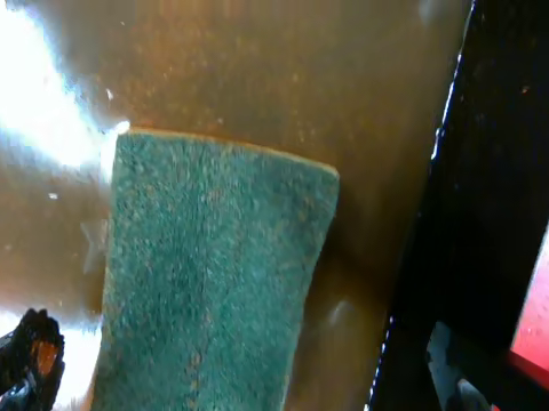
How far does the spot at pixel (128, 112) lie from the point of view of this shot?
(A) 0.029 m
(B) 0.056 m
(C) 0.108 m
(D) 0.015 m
C
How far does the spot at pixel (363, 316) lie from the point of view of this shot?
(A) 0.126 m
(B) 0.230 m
A
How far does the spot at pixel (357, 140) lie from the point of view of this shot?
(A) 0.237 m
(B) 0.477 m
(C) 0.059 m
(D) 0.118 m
D
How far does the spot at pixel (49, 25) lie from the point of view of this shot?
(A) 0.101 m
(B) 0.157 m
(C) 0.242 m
A
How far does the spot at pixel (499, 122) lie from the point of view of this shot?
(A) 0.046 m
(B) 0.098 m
B
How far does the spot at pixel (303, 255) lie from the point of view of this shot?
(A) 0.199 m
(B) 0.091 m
B
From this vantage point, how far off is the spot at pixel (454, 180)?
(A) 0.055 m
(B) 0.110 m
B
